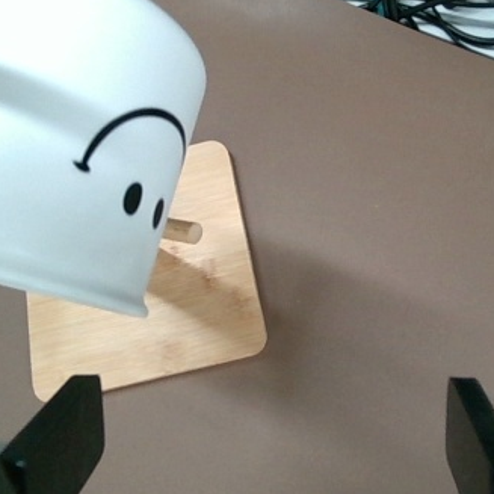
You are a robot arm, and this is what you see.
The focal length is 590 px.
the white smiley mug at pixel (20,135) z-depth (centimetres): 14.0
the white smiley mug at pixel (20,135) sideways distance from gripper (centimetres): 6.0 to the left
